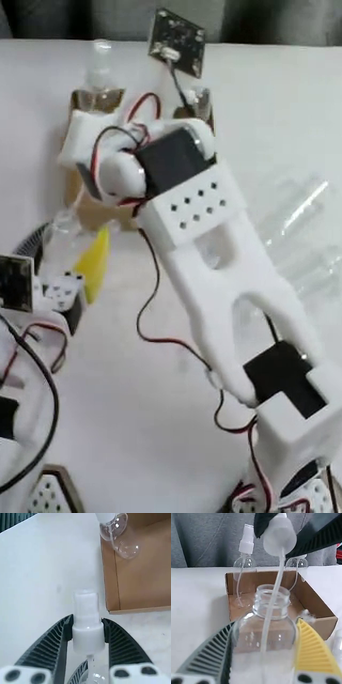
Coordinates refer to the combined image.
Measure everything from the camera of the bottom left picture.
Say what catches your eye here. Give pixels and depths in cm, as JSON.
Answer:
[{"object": "cardboard box", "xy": [152, 573], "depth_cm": 25.9}]

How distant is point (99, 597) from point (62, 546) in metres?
0.160

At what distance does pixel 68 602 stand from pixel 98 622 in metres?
0.232

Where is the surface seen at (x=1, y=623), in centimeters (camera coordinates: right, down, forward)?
(-23.2, 6.9, 45.4)

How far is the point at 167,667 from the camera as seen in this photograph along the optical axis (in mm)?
236

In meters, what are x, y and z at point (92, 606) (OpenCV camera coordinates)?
(0.006, 0.006, 0.123)

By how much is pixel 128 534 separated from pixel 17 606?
12.79 inches

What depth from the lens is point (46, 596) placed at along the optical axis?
387 millimetres

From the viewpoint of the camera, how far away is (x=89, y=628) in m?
0.119

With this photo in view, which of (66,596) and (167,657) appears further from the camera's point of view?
(66,596)

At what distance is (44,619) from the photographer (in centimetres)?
38.2

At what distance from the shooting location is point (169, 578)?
9.63 inches

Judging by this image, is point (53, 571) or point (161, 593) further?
point (53, 571)

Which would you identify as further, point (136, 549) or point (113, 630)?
point (136, 549)

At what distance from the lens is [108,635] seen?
12.2 cm

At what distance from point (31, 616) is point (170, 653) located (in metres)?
0.311

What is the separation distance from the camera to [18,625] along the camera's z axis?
421 mm

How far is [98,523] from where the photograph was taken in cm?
33.6
